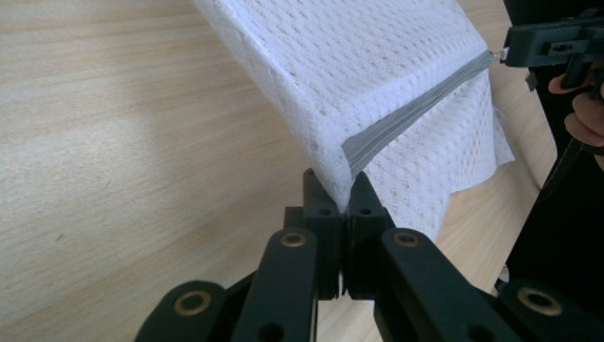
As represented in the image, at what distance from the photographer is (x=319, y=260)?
78 millimetres

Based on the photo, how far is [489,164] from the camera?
0.270m

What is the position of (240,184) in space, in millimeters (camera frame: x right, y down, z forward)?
(-25, 5, 125)

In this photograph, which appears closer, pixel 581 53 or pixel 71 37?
pixel 71 37

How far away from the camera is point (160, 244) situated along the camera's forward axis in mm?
103

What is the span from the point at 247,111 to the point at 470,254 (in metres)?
0.207

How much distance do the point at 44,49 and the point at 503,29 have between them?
491mm

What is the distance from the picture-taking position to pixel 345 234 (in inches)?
3.26

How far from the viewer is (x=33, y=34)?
0.300ft

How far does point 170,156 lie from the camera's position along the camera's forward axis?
0.110 m

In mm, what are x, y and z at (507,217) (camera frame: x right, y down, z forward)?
(201, 45, 300)

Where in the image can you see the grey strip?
(419,107)

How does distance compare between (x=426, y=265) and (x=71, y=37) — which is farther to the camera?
(x=71, y=37)

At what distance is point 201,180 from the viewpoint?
0.115 meters

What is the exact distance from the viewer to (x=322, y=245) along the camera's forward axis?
0.256ft

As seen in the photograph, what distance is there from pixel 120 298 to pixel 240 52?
85 mm

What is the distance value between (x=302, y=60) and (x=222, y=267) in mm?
94
